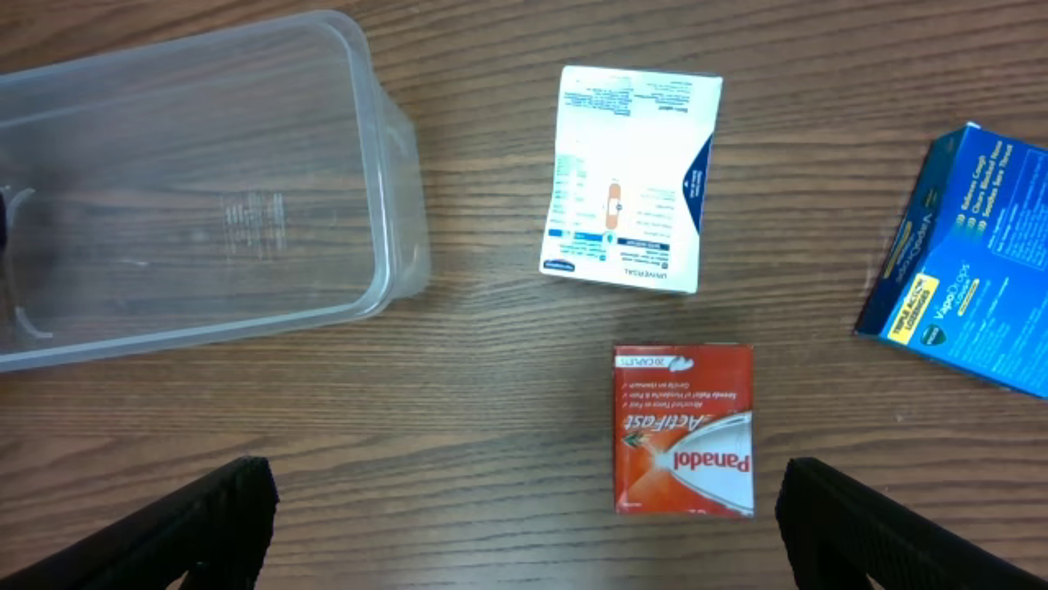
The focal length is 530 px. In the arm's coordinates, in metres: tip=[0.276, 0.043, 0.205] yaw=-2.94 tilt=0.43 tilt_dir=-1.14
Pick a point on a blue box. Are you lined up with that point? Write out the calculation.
Blue box: pixel (958, 297)
Where the gripper would land: (560, 348)
Error right in the picture ≈ 0.193 m
Error up in the picture ≈ 0.031 m
Picture right, in the arm's axes = (cos(yaw), sin(yaw)) = (cos(-2.94), sin(-2.94)) = (-0.980, -0.200)
Picture up, in the arm's axes = (-sin(yaw), cos(yaw)) = (0.200, -0.980)
Move = error right * picture right + error up * picture up = 0.193 * (-0.980, -0.200) + 0.031 * (0.200, -0.980) = (-0.183, -0.069) m
Target = tip + move = (0.276, 0.043) + (-0.183, -0.069) = (0.093, -0.026) m
Length of the move = sqrt((-0.183)^2 + (-0.069)^2) = 0.196 m
Lined up (within 0.02 m)? 0.196 >= 0.02, so no
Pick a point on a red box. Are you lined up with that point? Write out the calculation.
Red box: pixel (682, 384)
Where the gripper would land: (560, 348)
Error right in the picture ≈ 0.063 m
Error up in the picture ≈ -0.014 m
Picture right, in the arm's axes = (cos(yaw), sin(yaw)) = (cos(-2.94), sin(-2.94)) = (-0.980, -0.200)
Picture up, in the arm's axes = (-sin(yaw), cos(yaw)) = (0.200, -0.980)
Move = error right * picture right + error up * picture up = 0.063 * (-0.980, -0.200) + (-0.014) * (0.200, -0.980) = (-0.065, 0.001) m
Target = tip + move = (0.276, 0.043) + (-0.065, 0.001) = (0.211, 0.044) m
Length of the move = sqrt((-0.065)^2 + 0.001^2) = 0.065 m
Lined up (within 0.02 m)? 0.065 >= 0.02, so no
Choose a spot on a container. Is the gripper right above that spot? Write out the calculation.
Container: pixel (213, 187)
Where the gripper would land: (560, 348)
Error right in the picture ≈ -0.222 m
Error up in the picture ≈ 0.098 m
Picture right, in the arm's axes = (cos(yaw), sin(yaw)) = (cos(-2.94), sin(-2.94)) = (-0.980, -0.200)
Picture up, in the arm's axes = (-sin(yaw), cos(yaw)) = (0.200, -0.980)
Move = error right * picture right + error up * picture up = -0.222 * (-0.980, -0.200) + 0.098 * (0.200, -0.980) = (0.237, -0.052) m
Target = tip + move = (0.276, 0.043) + (0.237, -0.052) = (0.513, -0.009) m
Length of the move = sqrt(0.237^2 + (-0.052)^2) = 0.243 m
Lined up (within 0.02 m)? 0.243 >= 0.02, so no
